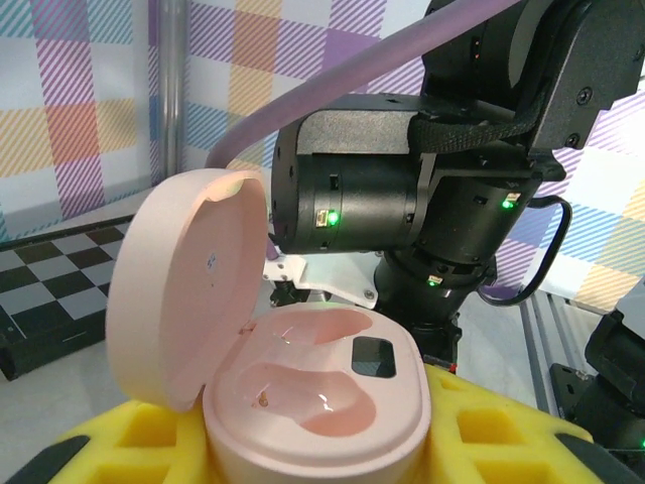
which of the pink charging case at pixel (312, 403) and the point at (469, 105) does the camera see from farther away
point at (469, 105)
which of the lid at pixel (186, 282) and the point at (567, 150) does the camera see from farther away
point at (567, 150)
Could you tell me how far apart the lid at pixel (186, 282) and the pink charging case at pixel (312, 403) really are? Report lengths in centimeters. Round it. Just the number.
3
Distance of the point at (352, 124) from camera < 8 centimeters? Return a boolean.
false
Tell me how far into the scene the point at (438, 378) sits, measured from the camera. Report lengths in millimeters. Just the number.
78
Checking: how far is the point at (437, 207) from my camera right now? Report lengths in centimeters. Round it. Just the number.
19
